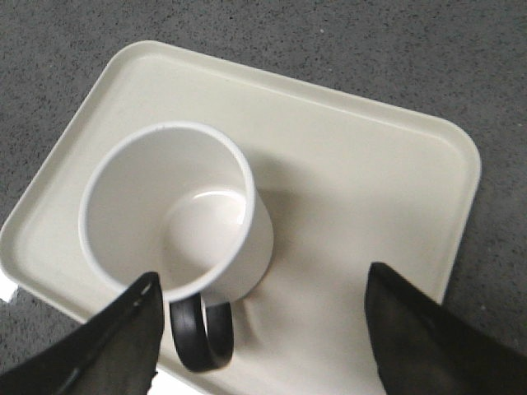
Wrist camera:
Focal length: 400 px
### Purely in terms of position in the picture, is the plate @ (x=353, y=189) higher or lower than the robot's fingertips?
higher

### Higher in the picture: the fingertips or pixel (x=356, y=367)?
the fingertips

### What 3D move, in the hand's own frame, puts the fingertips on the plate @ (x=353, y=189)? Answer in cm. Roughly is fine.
6 to the right, 3 down, 16 forward

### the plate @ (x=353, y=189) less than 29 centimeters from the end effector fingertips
yes

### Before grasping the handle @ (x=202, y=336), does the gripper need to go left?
yes

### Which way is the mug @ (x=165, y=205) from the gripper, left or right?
left

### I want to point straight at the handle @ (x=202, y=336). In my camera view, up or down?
down

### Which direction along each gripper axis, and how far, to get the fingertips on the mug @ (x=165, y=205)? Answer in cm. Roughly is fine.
7 to the left, 4 down, 17 forward

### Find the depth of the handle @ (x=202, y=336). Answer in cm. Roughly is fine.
19

